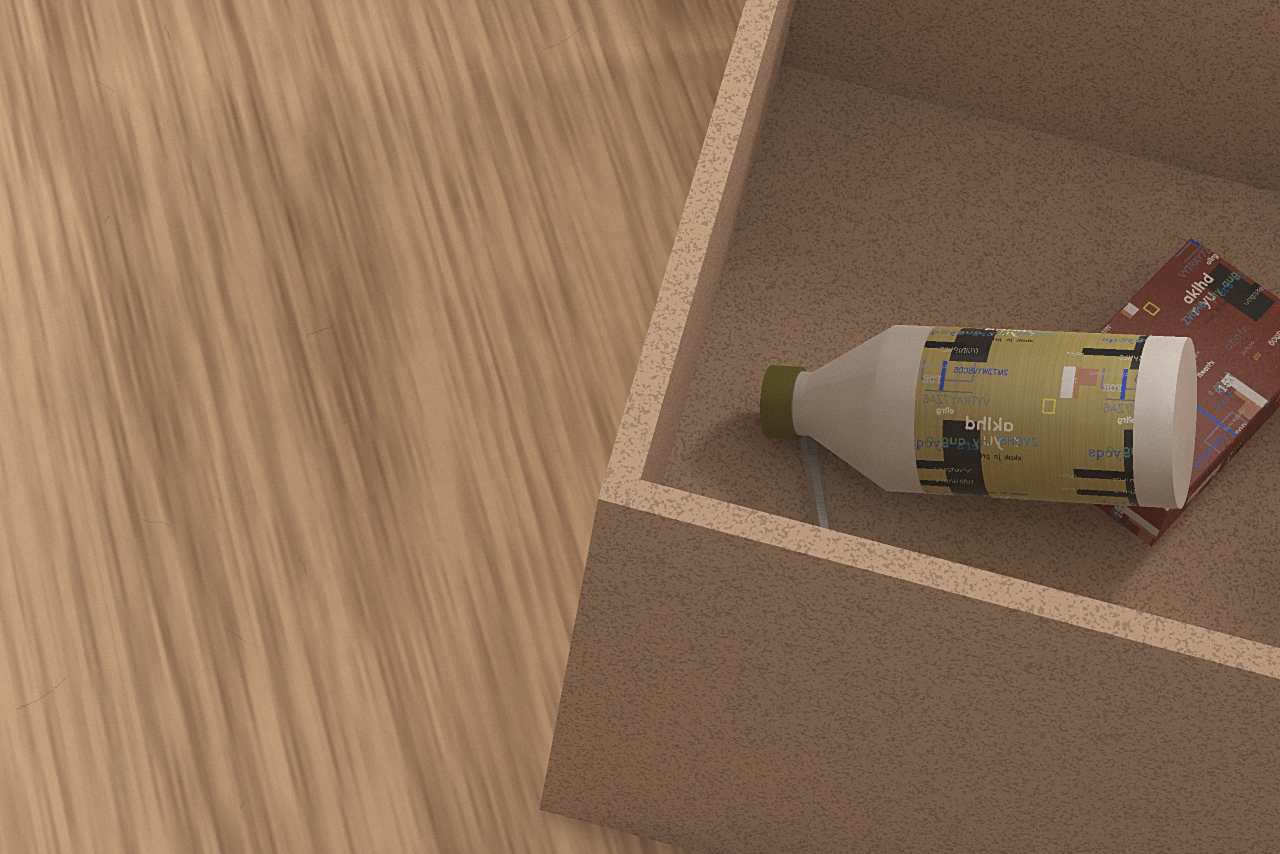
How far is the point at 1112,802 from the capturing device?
1.026 meters

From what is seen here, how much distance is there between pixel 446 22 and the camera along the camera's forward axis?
52.82 inches

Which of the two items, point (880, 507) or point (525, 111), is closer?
point (880, 507)

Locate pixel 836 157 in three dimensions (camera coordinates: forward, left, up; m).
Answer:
(1.320, -0.087, 0.119)

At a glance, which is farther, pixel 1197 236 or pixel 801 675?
pixel 1197 236

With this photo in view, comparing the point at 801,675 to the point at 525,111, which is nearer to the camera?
the point at 801,675

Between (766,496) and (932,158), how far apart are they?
199 mm

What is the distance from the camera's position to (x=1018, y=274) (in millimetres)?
1295

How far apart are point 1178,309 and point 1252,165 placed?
4.10 inches

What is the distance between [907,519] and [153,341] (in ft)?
1.041

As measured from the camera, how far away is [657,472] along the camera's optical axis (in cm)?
111.4

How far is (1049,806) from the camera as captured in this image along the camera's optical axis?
3.406 feet

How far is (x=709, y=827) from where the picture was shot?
1.110m

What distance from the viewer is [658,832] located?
112.2 centimetres

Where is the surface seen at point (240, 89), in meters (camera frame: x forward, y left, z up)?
(1.307, 0.174, 0.147)

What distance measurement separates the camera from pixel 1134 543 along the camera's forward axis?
4.015 ft

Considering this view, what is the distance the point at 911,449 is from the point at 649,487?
0.243 m
